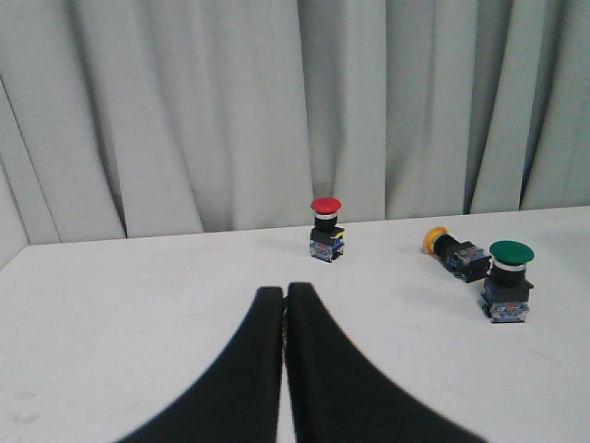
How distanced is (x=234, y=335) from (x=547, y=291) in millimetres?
501

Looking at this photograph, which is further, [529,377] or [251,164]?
[251,164]

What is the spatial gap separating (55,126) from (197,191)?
20.2 cm

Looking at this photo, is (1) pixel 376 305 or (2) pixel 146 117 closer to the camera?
(1) pixel 376 305

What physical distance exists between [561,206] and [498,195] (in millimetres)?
106

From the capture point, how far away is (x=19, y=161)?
62.1 centimetres

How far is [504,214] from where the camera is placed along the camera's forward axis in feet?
2.24

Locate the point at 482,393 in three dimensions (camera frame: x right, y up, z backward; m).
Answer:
(0.151, -0.155, -0.369)

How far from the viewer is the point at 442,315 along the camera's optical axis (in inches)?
18.32

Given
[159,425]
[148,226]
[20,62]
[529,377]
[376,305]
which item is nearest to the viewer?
[159,425]

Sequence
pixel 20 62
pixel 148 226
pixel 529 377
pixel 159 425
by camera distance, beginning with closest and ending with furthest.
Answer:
pixel 159 425
pixel 529 377
pixel 20 62
pixel 148 226

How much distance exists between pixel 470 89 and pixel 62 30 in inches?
20.75

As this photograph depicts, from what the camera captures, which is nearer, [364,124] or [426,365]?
[426,365]

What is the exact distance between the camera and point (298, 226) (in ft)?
2.27

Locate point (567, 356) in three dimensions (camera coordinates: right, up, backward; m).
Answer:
(0.240, -0.137, -0.402)

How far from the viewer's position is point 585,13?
569 millimetres

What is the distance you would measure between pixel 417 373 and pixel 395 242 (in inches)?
9.68

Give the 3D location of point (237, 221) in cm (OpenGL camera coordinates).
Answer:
(-8.8, -3.0, -68.5)

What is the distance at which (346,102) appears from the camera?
0.60 metres

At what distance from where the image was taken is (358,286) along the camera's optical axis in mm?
524

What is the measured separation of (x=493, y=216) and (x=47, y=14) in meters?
0.66

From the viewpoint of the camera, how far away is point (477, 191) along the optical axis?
0.68 metres

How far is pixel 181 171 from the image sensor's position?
64.3 cm
